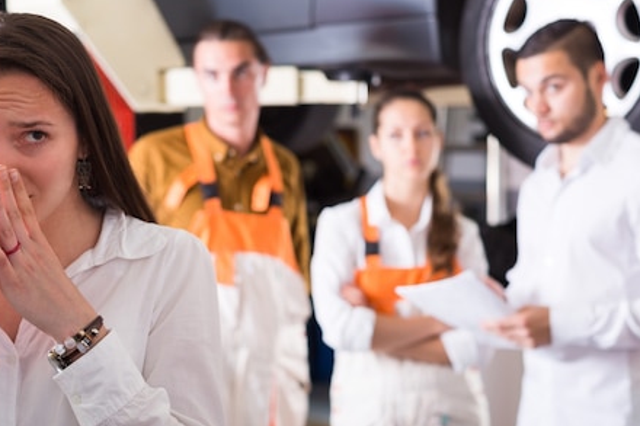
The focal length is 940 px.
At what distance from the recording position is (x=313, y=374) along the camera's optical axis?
2.07 metres

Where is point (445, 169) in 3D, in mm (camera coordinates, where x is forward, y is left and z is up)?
(1833, -243, 84)

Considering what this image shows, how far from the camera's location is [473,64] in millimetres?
1796

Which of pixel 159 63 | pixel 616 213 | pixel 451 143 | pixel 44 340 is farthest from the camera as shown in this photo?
pixel 159 63

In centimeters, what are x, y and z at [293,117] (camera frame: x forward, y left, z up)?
(205, 6, 21)

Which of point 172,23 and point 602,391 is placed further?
point 172,23

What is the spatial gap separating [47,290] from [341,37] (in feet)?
3.73

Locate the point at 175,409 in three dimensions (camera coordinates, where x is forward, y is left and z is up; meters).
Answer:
(1.08, 0.17, -0.23)

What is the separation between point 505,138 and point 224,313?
2.41 ft

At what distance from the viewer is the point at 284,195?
205cm

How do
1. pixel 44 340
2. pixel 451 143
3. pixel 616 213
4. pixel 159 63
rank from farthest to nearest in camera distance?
pixel 159 63, pixel 451 143, pixel 616 213, pixel 44 340

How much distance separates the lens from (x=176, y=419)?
42.0 inches

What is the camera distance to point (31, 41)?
1.09m

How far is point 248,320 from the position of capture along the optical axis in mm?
2073

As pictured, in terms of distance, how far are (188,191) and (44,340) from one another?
3.07 ft

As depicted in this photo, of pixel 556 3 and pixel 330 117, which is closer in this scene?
pixel 556 3

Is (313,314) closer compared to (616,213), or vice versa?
(616,213)

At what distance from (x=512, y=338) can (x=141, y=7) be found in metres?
1.14

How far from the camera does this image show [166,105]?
213 cm

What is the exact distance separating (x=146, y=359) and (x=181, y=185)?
96 cm

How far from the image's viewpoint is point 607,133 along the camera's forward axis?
1.55 metres

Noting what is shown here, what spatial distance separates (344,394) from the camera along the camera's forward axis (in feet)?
6.27

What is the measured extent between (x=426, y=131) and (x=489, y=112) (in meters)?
0.13
